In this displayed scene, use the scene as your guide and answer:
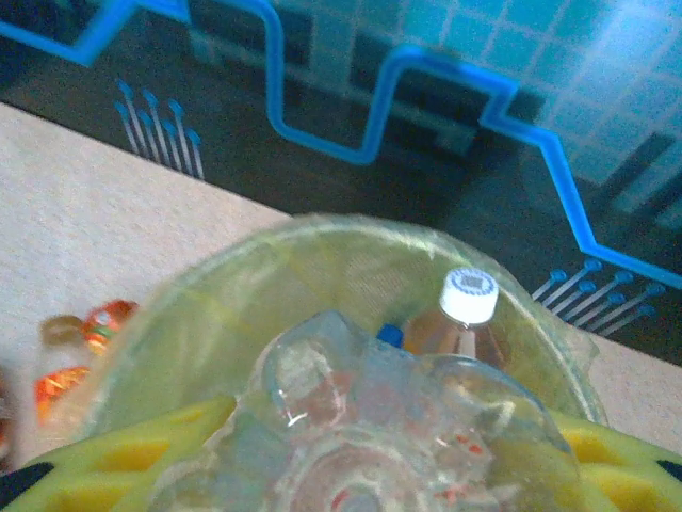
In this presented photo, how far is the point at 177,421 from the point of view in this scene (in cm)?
7.7

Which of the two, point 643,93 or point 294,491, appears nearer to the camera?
point 294,491

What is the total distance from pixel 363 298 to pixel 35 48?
1.785 feet

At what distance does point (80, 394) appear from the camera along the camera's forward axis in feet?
0.63

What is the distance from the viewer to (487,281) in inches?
9.33

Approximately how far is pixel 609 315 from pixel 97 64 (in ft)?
2.35

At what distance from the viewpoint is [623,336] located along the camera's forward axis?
0.56m

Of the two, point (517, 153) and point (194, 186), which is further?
point (194, 186)

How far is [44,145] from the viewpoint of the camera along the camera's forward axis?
0.62 m

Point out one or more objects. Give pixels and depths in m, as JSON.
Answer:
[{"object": "white-capped bottle", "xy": [460, 314], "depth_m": 0.230}]

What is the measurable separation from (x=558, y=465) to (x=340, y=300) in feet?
0.88

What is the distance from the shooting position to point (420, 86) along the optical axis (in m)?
0.38

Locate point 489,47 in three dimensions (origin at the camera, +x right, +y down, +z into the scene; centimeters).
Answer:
(11.9, -17.2, 33.4)

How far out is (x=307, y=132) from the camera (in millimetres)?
475

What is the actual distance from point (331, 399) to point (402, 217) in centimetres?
46.8

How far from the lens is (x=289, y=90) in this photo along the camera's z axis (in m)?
0.44

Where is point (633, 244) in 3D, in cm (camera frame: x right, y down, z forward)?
(30.5, -1.6, 43.4)

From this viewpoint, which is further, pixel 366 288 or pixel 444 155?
pixel 444 155
